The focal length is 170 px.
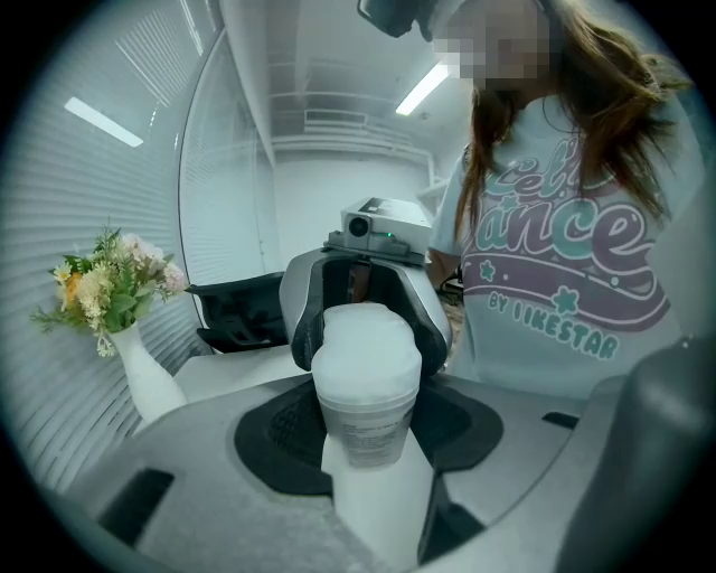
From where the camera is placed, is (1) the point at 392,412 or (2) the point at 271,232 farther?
(2) the point at 271,232

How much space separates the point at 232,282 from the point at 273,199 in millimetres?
2510

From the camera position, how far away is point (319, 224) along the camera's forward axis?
8.497 feet

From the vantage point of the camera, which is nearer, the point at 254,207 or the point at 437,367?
the point at 437,367

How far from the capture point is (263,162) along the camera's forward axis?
5.059ft

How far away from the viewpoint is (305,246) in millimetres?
2586

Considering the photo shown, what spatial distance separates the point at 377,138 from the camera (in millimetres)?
2177

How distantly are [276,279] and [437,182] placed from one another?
3.40 meters

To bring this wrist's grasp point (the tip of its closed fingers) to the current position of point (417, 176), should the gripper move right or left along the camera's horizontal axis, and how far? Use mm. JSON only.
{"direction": "right", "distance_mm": 1095}

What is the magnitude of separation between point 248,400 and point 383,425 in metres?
0.06

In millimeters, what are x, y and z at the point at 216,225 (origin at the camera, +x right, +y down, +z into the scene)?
(-730, -316, 650)

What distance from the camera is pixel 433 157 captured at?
8.533 feet

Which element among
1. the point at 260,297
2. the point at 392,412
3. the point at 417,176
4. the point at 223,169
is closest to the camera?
the point at 392,412

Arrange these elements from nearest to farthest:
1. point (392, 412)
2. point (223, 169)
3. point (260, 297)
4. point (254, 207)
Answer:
point (392, 412)
point (260, 297)
point (223, 169)
point (254, 207)

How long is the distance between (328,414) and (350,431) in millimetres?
13

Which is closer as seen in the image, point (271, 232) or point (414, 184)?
point (271, 232)

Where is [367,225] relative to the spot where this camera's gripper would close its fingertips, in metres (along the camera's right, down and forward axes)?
(-0.005, -0.108, 0.028)

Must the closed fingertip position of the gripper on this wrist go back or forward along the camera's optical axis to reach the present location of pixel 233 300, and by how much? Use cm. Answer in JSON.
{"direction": "forward", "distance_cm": 21.2}

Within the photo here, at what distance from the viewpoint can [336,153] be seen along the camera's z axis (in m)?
2.42

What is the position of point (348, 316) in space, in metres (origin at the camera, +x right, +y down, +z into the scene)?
(-0.008, 0.013, 0.082)

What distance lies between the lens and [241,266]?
930 mm

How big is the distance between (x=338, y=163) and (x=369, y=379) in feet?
10.76

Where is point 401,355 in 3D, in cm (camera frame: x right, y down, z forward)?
(1.5, 2.7, 6.6)

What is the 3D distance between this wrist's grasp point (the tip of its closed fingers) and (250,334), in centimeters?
37.4

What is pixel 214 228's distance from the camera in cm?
62.8

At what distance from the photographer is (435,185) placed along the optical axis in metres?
2.53

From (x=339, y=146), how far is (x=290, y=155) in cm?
81.5
